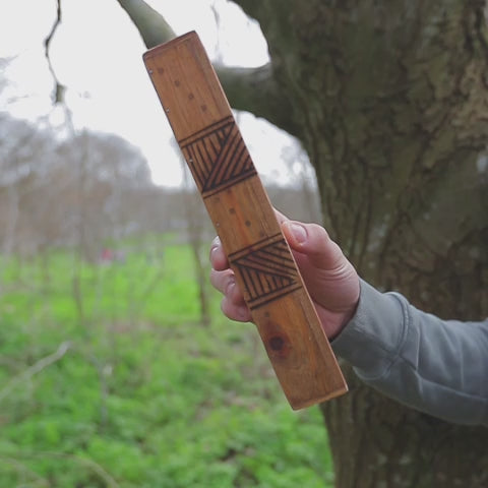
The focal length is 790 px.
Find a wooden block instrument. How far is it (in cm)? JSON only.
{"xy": [244, 222], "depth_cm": 60.4}
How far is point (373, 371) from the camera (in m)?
0.676
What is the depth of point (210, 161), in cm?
60.4
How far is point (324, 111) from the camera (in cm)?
83.0
